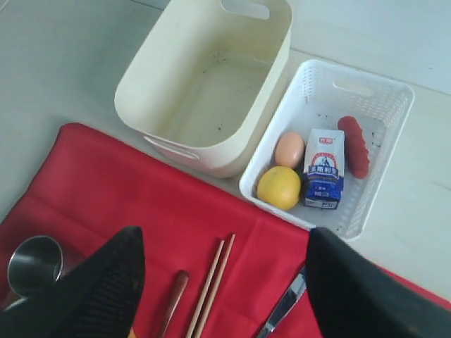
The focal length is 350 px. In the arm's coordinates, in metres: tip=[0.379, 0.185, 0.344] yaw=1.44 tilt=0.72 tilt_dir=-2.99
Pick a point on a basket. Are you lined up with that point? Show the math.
Basket: at (326, 91)
Spot straight below the gripper: (284, 268)
Error right in the image ≈ 0.073 m
Error up in the image ≈ 0.248 m
Image right, in the arm's axes = (cos(yaw), sin(yaw)) = (cos(1.44), sin(1.44)) = (0.130, 0.991)
Image up, in the arm's axes = (-sin(yaw), cos(yaw)) = (-0.991, 0.130)
Move = error right × image right + error up × image up = 0.073 × (0.130, 0.991) + 0.248 × (-0.991, 0.130) = (-0.236, 0.105) m
Target = tip + move = (0.379, 0.185) + (-0.236, 0.105) = (0.143, 0.290) m
Distance to move = √((-0.236)² + 0.105²) = 0.258 m
Lined up (within 0.02 m)? 0.258 ≥ 0.02, so no
